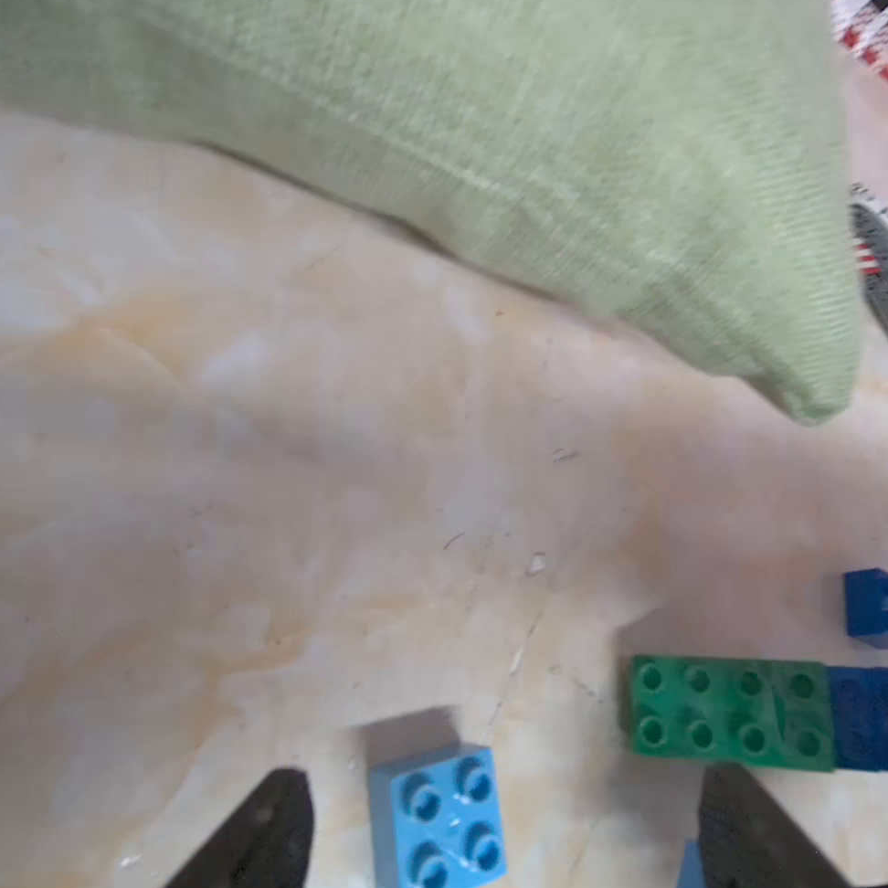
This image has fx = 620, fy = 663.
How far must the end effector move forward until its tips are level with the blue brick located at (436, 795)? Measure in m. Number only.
0.04

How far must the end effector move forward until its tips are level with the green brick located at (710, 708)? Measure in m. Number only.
0.09

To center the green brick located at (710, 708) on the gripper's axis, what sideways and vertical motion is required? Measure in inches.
3 to the right, 3 down

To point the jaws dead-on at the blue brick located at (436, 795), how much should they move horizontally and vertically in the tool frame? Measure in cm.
2 to the left, 6 down

